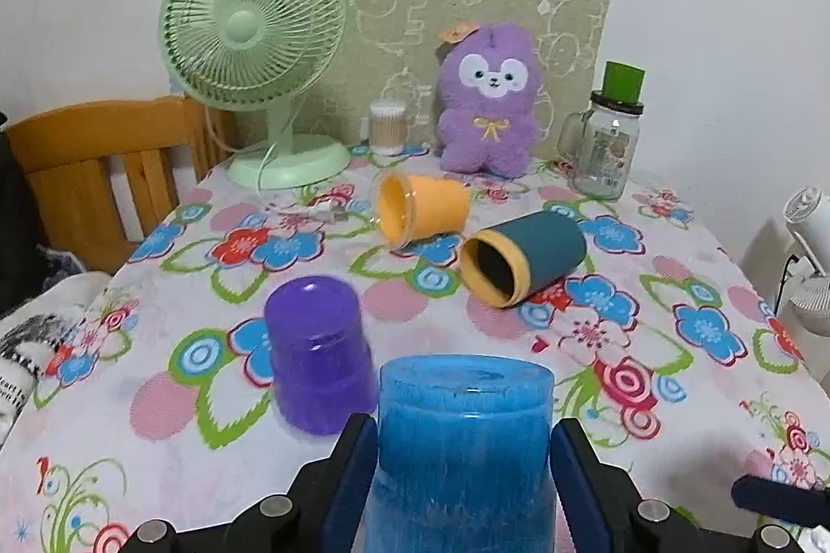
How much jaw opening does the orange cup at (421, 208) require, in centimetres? 6.2 centimetres
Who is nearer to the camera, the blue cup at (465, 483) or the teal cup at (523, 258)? The blue cup
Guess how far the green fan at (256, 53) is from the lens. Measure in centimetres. 35.4 centimetres
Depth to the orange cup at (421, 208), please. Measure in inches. 14.8 inches
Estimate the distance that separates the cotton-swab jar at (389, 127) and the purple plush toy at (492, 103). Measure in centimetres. 15.5 centimetres
